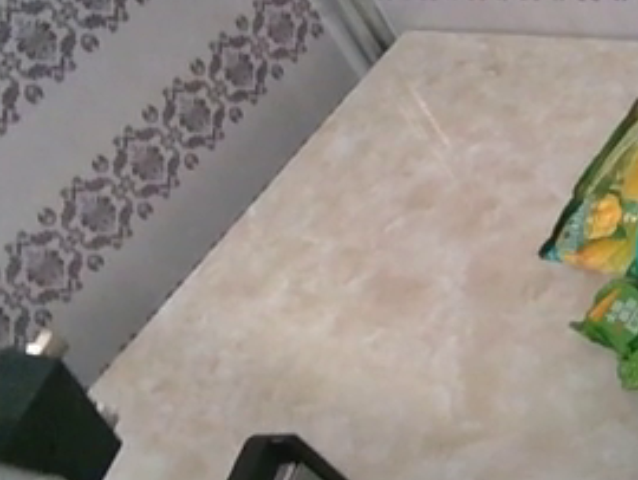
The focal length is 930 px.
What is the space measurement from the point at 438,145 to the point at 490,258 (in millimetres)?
152

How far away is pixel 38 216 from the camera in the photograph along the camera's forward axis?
2.571 feet

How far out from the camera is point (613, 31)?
0.71 meters

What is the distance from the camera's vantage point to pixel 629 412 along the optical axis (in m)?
0.47

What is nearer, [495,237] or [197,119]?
[495,237]

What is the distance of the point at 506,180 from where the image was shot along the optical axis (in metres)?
0.66

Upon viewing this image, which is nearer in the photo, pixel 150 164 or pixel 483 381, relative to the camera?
pixel 483 381

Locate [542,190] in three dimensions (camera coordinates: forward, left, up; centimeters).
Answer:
(63.4, -15.5, 3.5)

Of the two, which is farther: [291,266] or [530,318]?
[291,266]

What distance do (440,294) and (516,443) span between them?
0.464 feet

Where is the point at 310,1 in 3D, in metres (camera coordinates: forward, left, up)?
(0.897, 0.005, 0.226)

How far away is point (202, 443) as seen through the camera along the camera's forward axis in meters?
0.65

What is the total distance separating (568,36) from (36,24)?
41.5 cm

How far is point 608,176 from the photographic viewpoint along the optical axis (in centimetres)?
56.7

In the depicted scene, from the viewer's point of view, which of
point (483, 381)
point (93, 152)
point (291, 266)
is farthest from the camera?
point (93, 152)

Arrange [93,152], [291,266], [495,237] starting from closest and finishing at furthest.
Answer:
[495,237] < [291,266] < [93,152]

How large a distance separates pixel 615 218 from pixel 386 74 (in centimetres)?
36.4

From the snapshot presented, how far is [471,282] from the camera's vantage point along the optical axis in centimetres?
61.0

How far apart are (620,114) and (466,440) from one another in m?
0.27

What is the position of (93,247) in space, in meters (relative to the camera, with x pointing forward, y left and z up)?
(0.814, 0.182, -0.006)

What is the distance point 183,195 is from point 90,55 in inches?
5.57

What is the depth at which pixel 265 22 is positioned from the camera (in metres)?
0.87

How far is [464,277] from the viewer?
2.027 feet
